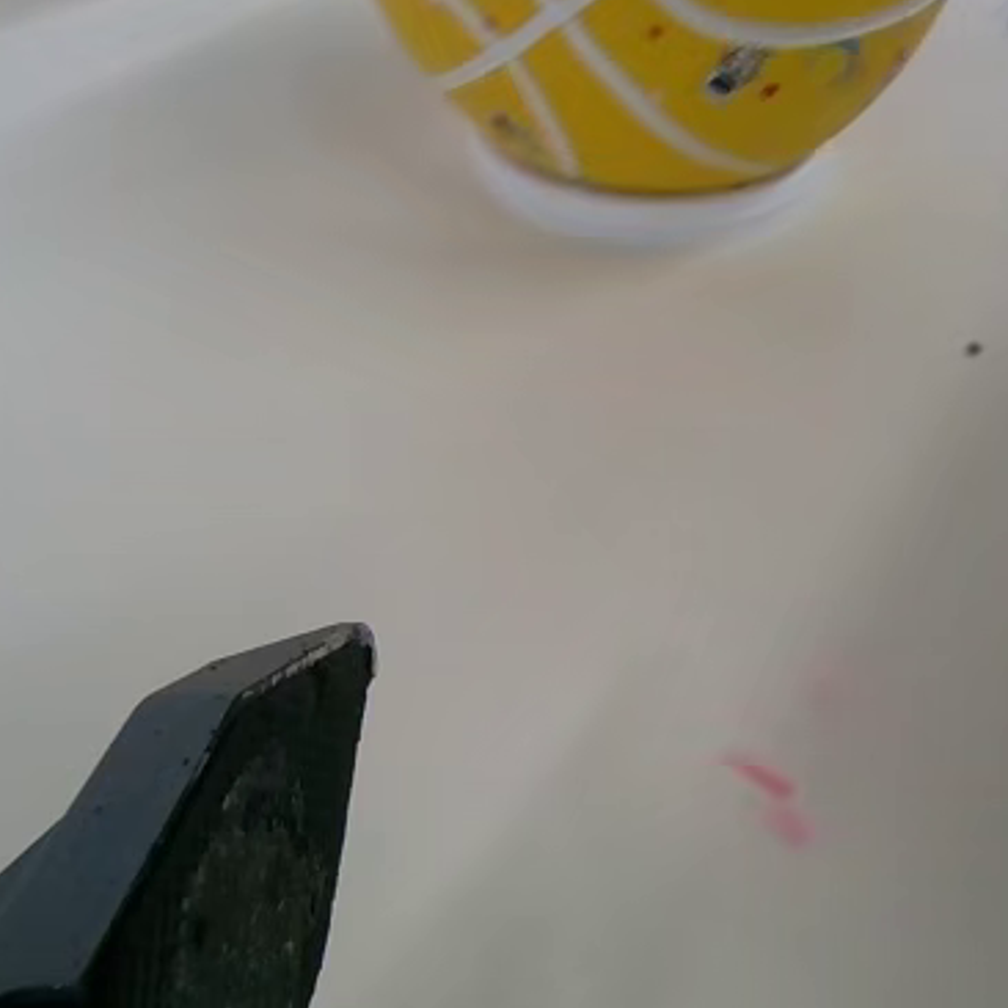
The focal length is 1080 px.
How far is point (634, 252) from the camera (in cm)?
33.2
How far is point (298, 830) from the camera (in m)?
0.081
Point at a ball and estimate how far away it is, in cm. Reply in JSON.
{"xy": [643, 37], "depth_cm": 25.0}
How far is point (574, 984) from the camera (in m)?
0.163
